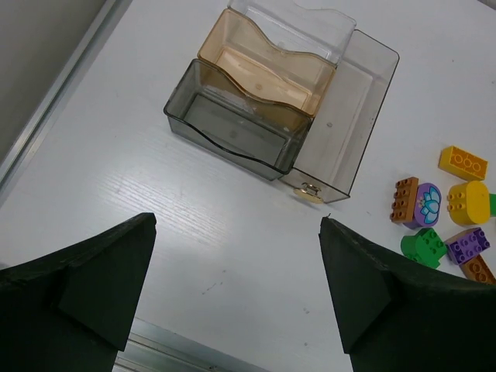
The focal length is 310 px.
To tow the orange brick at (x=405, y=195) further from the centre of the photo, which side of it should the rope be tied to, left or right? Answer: right
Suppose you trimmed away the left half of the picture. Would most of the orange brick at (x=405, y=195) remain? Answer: yes
